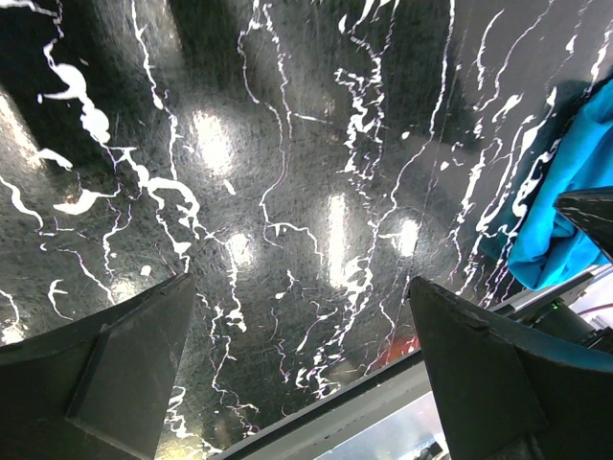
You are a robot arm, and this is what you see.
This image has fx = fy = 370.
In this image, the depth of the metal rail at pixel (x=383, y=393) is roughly 46.3 centimeters.
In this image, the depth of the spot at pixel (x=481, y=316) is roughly 10.0 centimeters.
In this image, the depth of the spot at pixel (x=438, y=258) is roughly 31.7 centimeters.
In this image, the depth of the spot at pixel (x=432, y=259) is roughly 31.3 centimeters.
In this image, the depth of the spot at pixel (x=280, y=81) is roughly 15.6 centimeters.
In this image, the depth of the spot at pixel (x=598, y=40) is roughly 23.5 centimeters.
